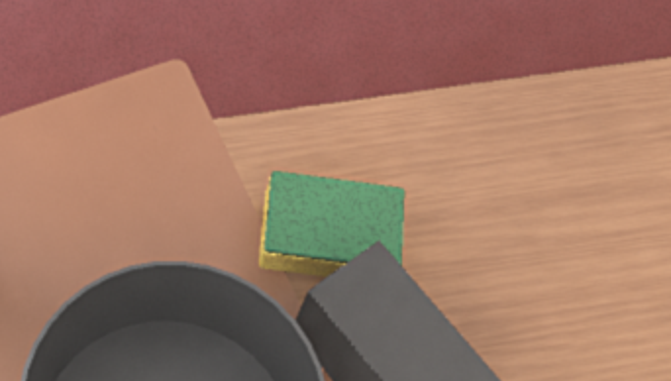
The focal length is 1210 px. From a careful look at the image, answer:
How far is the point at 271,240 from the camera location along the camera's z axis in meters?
0.911

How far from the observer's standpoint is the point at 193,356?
90.0cm

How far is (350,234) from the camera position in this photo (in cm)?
92.4

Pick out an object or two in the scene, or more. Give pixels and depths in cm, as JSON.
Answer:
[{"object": "sponge", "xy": [326, 222], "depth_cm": 92.5}, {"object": "box", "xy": [409, 372], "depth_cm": 83.7}]

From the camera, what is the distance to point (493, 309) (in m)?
0.963

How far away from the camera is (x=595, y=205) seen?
101.6cm

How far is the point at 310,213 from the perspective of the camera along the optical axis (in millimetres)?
926

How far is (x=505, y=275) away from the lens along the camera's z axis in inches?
38.43

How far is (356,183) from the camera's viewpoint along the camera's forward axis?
943mm
